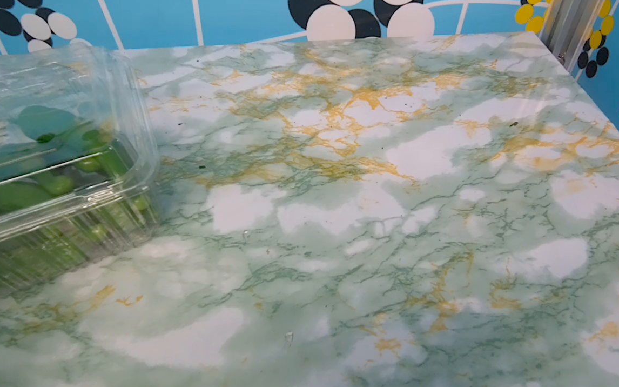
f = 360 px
pixel (176, 182)-pixel (545, 314) closer to camera: pixel (545, 314)
pixel (367, 249) camera range (meters): 0.219
pixel (155, 274) observed depth (meters): 0.218
distance between pixel (367, 249) and pixel (22, 318) (meters): 0.190
pixel (22, 318) distance to camera (meters): 0.207
far object pixel (505, 202) vs pixel (477, 309): pixel (505, 202)
range pixel (505, 202) to pixel (176, 182) (meters): 0.230
